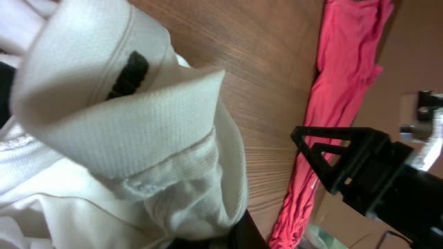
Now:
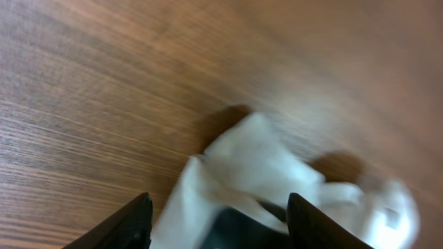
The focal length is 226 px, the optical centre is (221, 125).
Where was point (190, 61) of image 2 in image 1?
out of view
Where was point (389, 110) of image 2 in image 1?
out of view
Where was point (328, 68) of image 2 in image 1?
out of view
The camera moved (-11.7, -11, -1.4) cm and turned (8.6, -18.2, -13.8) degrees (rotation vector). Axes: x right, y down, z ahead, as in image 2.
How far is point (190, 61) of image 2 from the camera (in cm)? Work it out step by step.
Same point in image 1: out of view, so can't triangulate
Depth ≈ 13.9 cm
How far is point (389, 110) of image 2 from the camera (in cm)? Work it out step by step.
Same point in image 1: out of view, so can't triangulate
Depth ≈ 21.9 cm
